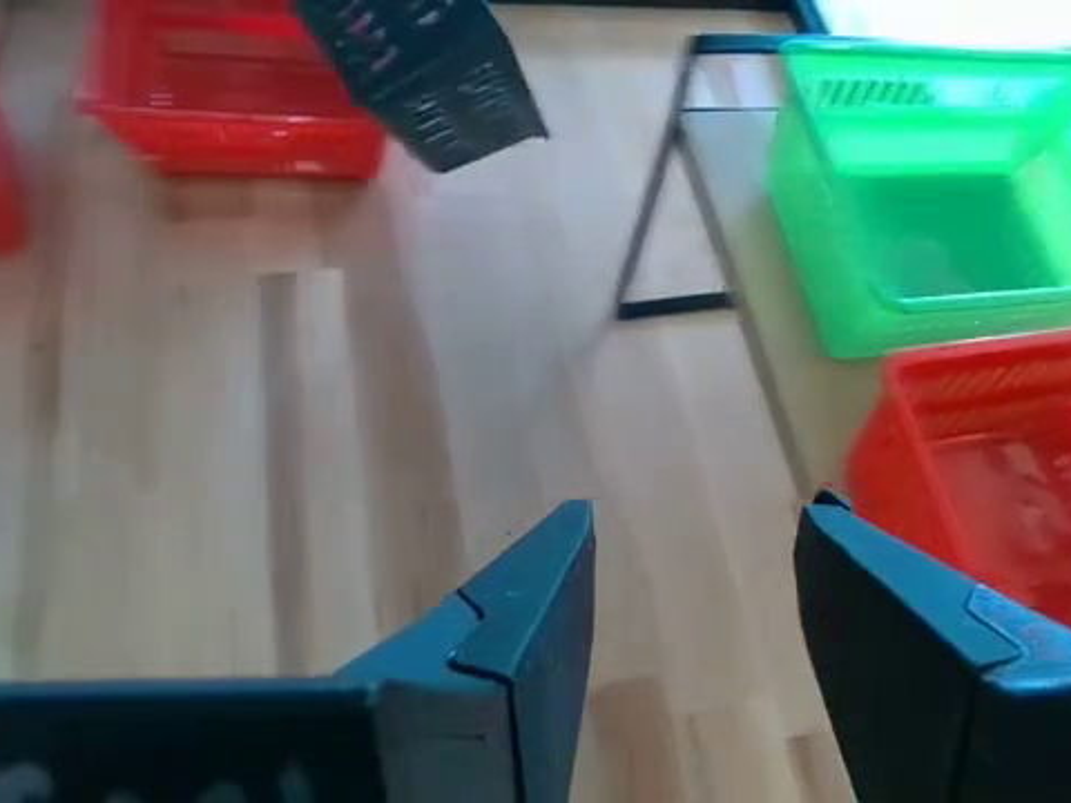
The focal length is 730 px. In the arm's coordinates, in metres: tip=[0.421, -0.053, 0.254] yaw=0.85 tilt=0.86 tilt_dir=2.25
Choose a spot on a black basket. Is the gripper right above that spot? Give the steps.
Black basket: at (422, 52)
Going straight down, the gripper lands at: (543, 700)
Gap right in the picture ≈ -0.075 m
Gap up in the picture ≈ 0.215 m
Picture right, in the arm's axes = (cos(yaw), sin(yaw)) = (cos(0.85), sin(0.85)) = (0.660, 0.751)
Picture up, in the arm's axes = (-sin(yaw), cos(yaw)) = (-0.751, 0.660)
Move = gap right * picture right + gap up * picture up = -0.075 * (0.660, 0.751) + 0.215 * (-0.751, 0.660) = (-0.211, 0.086) m
New position = tip + move = (0.421, -0.053) + (-0.211, 0.086) = (0.210, 0.033) m
Length of the move = sqrt((-0.211)^2 + 0.086^2) = 0.228 m
Lined up (within 0.02 m)? 0.228 >= 0.02, so no
